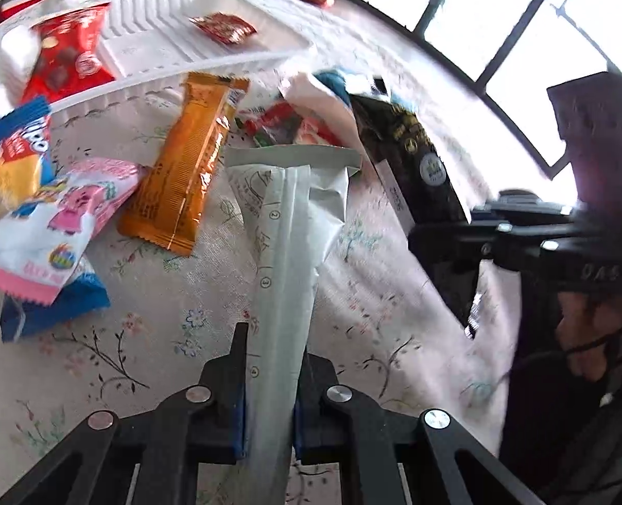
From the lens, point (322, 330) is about 13 centimeters away.
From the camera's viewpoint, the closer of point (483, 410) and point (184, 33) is point (483, 410).
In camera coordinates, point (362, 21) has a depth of 177 centimeters.
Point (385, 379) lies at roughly 13 centimeters from the camera.
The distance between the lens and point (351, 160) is 11 centimeters.
